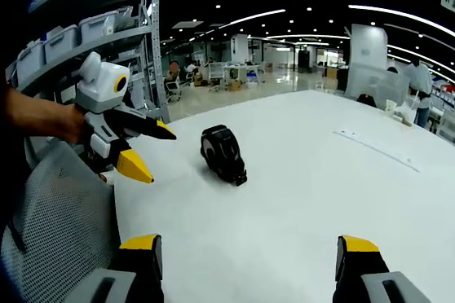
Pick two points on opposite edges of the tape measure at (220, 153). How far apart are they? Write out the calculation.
True size ≈ 10.3 cm
Opposite edges: (212, 127), (231, 182)
Size in pixels = √((231 - 212)² + (182 - 127)²) = 58 px
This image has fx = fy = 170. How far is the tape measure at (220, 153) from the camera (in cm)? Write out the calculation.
Distance from the camera = focal length × true size / size in pixels = 170 × 10.3 / 58 = 30.2 cm
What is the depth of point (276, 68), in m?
5.049
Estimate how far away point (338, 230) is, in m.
0.202
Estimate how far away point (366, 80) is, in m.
0.907
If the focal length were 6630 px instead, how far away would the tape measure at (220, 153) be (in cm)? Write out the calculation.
Distance from the camera = focal length × true size / size in pixels = 6630 × 10.3 / 58 = 1177.4 cm
